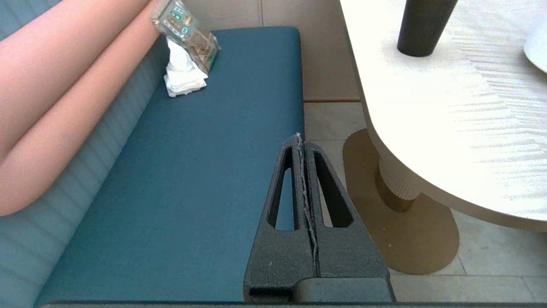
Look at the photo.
(1) Straight-line distance, the spot at pixel (528, 140) to the spot at pixel (174, 29) in metres? Tell me briefly.
Solution: Around 0.991 m.
(2) Straight-line distance, the spot at pixel (263, 39) to the spot at pixel (380, 193) in metres? Tell me briefly.
Solution: Around 0.845 m.
(3) Straight-line distance, the spot at pixel (507, 145) to the spot at pixel (473, 282) in metres? Tell me briefly.
Solution: Around 0.825 m.
(4) In this picture, how far from the camera is the spot at pixel (3, 267) in metres? Tell me briefly.
Solution: 0.519 m from the camera.
(5) Is the spot at pixel (528, 140) or the spot at pixel (263, 39) the nearer one? Answer in a sentence.
Solution: The spot at pixel (528, 140) is closest.
(6) Which is at a greater distance from the camera, the spot at pixel (507, 145) or the spot at pixel (174, 29)? Answer in a sentence.
Solution: The spot at pixel (174, 29) sits farther back.
(7) Need to know if the spot at pixel (380, 193) is further from the camera than the spot at pixel (473, 282). Answer yes or no.
Solution: yes
